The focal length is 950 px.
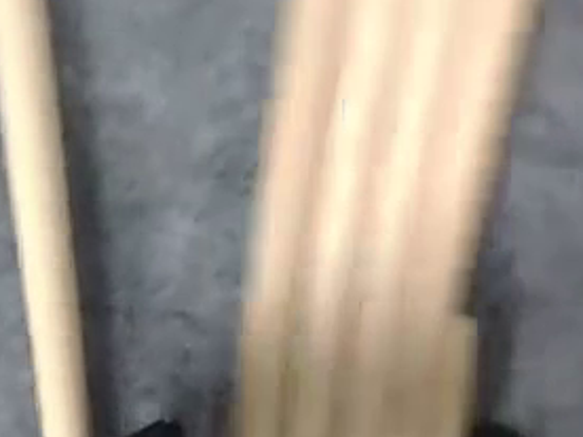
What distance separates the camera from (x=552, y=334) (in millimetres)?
110

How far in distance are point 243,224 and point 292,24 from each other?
0.023m

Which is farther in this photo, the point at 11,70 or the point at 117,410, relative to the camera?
the point at 117,410

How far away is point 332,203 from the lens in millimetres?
103

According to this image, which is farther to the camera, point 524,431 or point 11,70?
point 524,431

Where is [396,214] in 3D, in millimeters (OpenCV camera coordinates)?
(11, 0, 104)

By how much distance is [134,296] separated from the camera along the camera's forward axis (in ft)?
0.359

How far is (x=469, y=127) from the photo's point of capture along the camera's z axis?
3.91 inches

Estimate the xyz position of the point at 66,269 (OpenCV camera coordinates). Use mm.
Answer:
(-25, 6, 105)

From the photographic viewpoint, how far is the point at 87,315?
111 millimetres

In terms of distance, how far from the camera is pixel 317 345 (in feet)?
0.363

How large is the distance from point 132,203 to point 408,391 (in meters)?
0.040

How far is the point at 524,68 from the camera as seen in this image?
0.319ft

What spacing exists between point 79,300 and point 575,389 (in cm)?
5.9

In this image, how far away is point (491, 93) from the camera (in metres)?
0.098

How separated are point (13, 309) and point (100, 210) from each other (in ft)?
0.055

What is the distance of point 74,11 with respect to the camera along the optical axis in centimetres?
9.5

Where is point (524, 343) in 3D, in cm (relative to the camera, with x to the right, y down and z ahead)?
(2.7, 1.4, 11.0)

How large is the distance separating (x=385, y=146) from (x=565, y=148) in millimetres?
18
